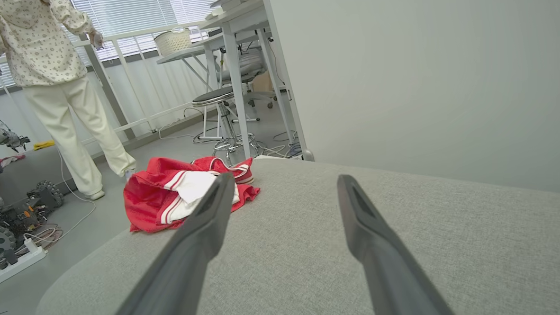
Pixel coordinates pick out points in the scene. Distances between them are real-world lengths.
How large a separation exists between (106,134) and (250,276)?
6.101 feet

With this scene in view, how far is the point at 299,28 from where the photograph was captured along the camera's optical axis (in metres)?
0.698

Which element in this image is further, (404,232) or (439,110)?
(439,110)

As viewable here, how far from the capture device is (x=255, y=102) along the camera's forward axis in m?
3.062

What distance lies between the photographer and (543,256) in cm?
21.9

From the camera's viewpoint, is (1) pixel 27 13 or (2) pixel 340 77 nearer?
(2) pixel 340 77

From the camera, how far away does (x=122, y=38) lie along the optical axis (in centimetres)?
264.0

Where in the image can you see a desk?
[235,18]

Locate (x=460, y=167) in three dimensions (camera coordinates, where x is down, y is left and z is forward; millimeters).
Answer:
(21, -390, 560)

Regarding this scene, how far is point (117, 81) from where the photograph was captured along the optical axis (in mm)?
2688

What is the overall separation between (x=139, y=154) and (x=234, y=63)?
6.072 feet

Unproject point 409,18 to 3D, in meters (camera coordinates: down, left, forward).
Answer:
(-0.272, -0.254, 0.504)

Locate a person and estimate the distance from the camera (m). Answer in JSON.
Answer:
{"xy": [44, 62], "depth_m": 1.386}

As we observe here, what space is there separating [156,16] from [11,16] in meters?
1.816

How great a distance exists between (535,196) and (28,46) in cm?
208.3

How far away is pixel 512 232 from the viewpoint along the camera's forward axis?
252mm

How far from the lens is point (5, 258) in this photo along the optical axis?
54.43 inches

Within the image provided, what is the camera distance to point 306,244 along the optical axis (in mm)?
311

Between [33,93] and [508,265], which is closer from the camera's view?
[508,265]

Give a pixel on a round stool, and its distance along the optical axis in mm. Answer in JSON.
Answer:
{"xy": [214, 97], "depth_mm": 1443}
